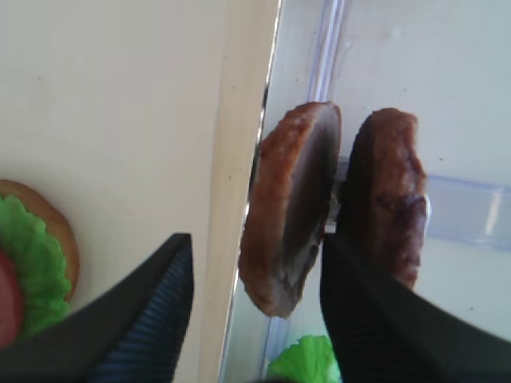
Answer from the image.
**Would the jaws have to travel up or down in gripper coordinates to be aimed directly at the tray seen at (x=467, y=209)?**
down

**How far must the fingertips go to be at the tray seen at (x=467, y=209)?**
5.4 in

